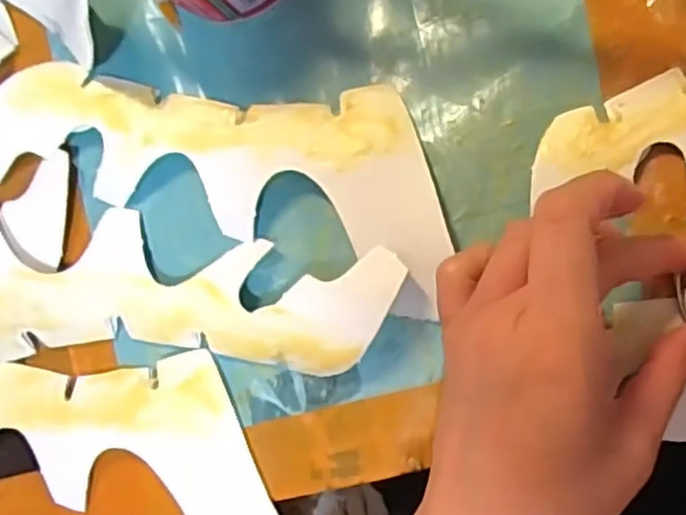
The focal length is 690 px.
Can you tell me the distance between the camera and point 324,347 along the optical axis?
0.889ft

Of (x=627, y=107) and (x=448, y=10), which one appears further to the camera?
(x=448, y=10)

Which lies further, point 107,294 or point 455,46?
point 107,294

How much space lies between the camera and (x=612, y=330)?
0.795ft

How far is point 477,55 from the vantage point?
0.267 m

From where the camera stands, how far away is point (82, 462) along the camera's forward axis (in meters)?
0.311

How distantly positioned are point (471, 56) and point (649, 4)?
0.230 feet

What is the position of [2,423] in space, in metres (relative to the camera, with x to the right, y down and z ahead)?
(-0.138, 0.071, 0.323)

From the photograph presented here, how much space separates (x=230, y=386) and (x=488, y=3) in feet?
0.603

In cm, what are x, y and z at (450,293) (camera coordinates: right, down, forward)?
(4.0, 1.3, 24.5)

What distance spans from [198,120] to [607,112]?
16.0 centimetres

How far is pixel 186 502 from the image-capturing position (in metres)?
0.295

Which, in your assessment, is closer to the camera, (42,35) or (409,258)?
(409,258)

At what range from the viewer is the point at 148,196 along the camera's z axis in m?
0.310

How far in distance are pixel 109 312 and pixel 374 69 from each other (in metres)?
0.146

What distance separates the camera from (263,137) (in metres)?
0.281

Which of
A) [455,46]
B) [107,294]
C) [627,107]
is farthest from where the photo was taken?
[107,294]

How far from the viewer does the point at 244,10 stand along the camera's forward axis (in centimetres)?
29.0

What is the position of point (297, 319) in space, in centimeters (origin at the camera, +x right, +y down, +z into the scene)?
(-1.5, 2.5, 27.4)

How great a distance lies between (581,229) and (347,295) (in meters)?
0.100

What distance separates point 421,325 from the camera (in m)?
0.270

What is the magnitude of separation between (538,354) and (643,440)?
0.163 feet

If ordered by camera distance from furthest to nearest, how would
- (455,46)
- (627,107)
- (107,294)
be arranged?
(107,294) > (455,46) > (627,107)
